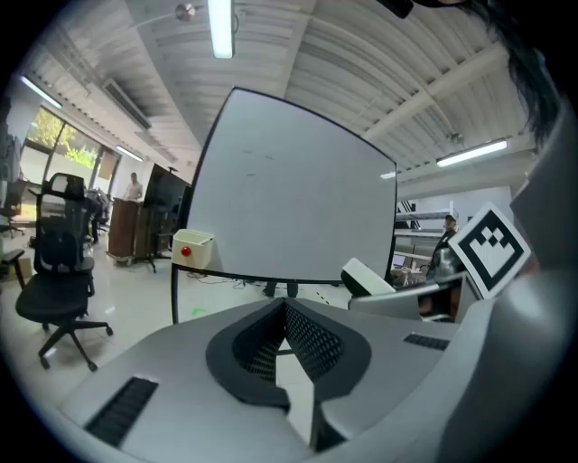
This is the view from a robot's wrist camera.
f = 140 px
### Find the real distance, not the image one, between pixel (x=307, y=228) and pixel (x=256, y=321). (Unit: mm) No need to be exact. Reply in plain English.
Roughly 548 millimeters.

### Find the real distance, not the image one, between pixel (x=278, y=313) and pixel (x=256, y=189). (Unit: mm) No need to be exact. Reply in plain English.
Roughly 510 millimeters.

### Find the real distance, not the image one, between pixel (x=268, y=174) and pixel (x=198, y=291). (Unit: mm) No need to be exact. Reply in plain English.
Roughly 2116 millimeters.

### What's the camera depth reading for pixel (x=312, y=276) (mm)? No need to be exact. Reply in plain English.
Around 628 millimeters.

